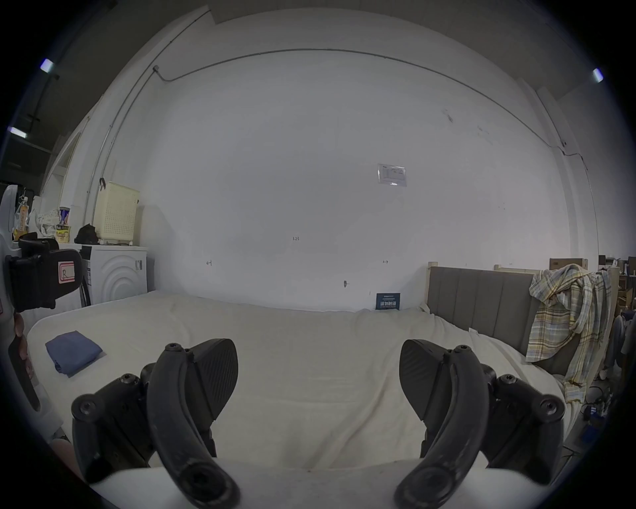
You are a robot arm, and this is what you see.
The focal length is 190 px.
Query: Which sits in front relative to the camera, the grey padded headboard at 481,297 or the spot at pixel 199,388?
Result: The spot at pixel 199,388.
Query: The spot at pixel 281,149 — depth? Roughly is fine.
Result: 1.3 m.
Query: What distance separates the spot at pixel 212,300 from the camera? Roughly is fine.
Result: 1.1 m.
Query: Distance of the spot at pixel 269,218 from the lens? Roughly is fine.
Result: 1.3 m.
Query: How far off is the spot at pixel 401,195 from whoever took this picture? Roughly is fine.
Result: 1.2 m.
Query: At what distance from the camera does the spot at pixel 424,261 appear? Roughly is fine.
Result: 1.2 m.
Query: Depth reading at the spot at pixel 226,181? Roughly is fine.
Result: 1.3 m.
